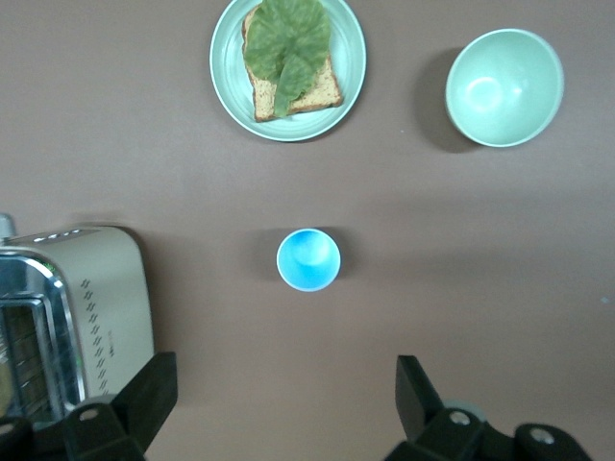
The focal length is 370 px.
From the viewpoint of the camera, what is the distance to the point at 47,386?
1.299 ft

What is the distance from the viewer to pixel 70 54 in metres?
0.499

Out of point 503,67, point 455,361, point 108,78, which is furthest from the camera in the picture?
point 455,361

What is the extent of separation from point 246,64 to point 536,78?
1.185 feet

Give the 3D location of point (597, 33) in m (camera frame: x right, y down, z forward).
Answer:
(0.369, -0.260, 0.478)

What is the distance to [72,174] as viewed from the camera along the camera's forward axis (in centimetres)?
52.6

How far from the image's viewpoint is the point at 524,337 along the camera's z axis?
1.792 feet

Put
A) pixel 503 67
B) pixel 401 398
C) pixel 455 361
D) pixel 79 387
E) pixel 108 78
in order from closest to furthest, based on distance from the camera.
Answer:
pixel 401 398 → pixel 79 387 → pixel 503 67 → pixel 108 78 → pixel 455 361

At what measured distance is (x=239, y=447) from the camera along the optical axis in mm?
589

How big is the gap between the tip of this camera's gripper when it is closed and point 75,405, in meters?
0.349

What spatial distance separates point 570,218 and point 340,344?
0.371 metres

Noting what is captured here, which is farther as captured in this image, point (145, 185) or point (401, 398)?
point (145, 185)

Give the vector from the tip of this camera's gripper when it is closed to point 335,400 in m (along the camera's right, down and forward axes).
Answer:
(0.049, 0.193, 0.407)

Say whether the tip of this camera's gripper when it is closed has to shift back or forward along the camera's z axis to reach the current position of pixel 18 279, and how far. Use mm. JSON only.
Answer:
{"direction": "forward", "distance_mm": 200}

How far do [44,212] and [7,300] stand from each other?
21.1cm

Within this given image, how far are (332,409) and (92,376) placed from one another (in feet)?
1.124

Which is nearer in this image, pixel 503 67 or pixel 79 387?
pixel 79 387

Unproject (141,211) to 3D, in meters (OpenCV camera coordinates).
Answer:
(-0.242, -0.033, 0.532)

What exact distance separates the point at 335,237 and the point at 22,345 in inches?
15.30

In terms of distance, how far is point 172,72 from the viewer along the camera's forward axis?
500mm

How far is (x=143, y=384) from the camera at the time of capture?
4.83 inches

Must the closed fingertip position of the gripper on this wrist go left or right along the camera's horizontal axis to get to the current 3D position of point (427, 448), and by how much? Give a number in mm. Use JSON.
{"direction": "right", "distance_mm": 38}

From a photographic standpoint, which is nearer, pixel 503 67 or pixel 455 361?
pixel 503 67

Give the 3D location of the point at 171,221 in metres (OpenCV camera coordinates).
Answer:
(-0.199, -0.019, 0.533)

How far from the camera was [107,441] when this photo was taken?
0.090 metres

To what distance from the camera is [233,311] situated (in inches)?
21.78

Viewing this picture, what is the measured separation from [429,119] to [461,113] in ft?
0.137
